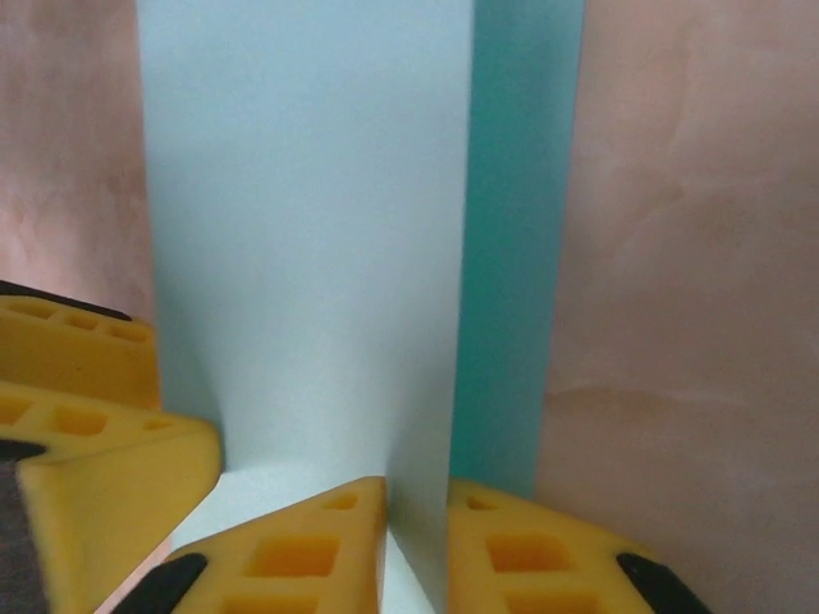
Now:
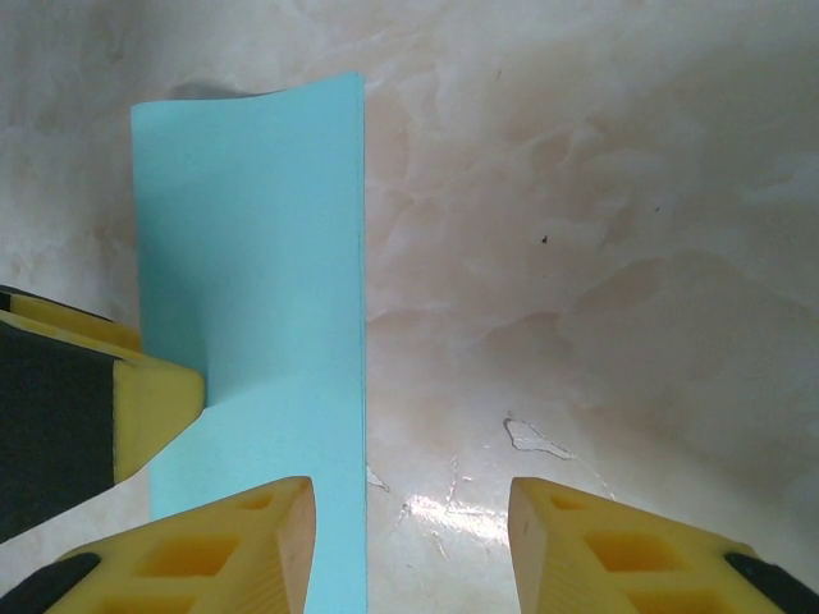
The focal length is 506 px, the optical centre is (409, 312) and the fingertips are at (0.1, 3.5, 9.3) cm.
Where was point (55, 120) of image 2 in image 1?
[53, 15]
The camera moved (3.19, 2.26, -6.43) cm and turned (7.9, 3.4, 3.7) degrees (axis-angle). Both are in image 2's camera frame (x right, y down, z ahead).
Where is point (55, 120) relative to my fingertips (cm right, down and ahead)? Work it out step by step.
Same point in image 1: (53, 15)
Lens distortion: small
Without the rotation = (53, 15) rotated by (-7.9, -3.4, -3.7) degrees = (16, 115)
Disparity in x = 16 − 55 = -39 px
Pixels from centre = 16 − 409 = -393 px
Depth = (focal length × move right − pixels from centre × move ahead) ÷ disparity = (506 × 3.19 − (-393) × (-6.43)) ÷ (-39) = (1614.14 − 2526.99) ÷ (-39) = -912.85 ÷ (-39) = 23.4 cm
Right of the camera ≈ -16.7 cm
Down from the camera ≈ -9.0 cm
Offset = (right, down, depth) − fingertips = (-16.7, -9.0, 23.4) − (0.1, 3.5, 9.3) = (-16.8, -12.5, 14.1) cm
Between the fingers? no
